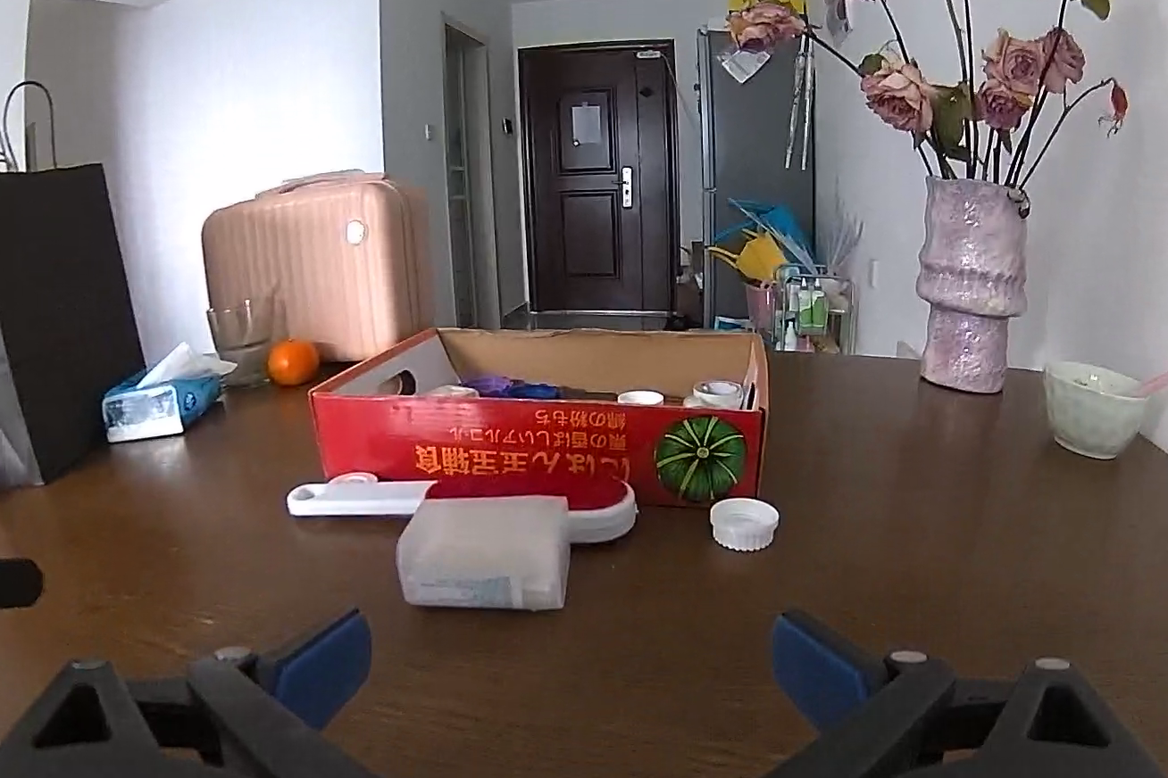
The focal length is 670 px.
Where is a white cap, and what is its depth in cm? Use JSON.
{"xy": [743, 525], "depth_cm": 38.4}
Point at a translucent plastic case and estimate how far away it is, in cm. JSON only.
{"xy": [482, 552], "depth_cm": 32.9}
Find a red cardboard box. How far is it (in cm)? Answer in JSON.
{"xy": [545, 454], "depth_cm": 44.4}
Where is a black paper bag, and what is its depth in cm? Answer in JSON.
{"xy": [36, 316], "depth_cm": 50.3}
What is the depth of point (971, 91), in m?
0.53
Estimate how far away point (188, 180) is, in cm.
295.6
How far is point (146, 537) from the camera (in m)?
0.42
